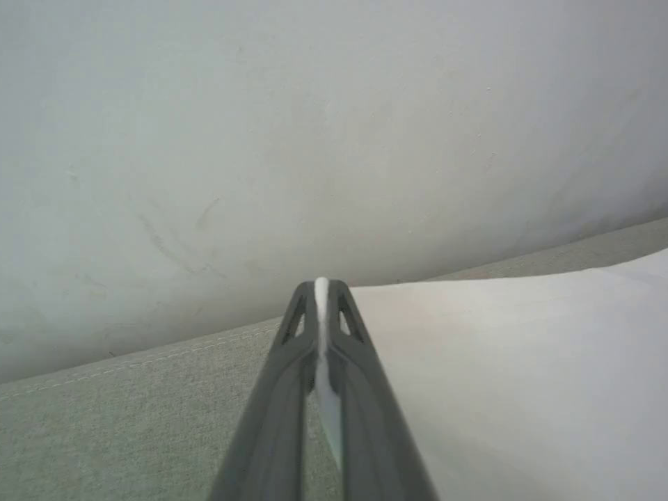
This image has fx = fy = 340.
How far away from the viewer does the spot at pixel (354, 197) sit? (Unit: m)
About 0.280 m.
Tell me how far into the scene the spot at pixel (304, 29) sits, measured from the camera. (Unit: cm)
17.9 cm, roughly.
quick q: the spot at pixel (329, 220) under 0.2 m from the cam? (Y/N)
N
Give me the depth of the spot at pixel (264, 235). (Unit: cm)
It's about 28.2 cm away.
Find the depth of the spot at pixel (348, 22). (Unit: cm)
Depth: 18.3 cm.
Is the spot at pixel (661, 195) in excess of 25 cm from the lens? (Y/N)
Y
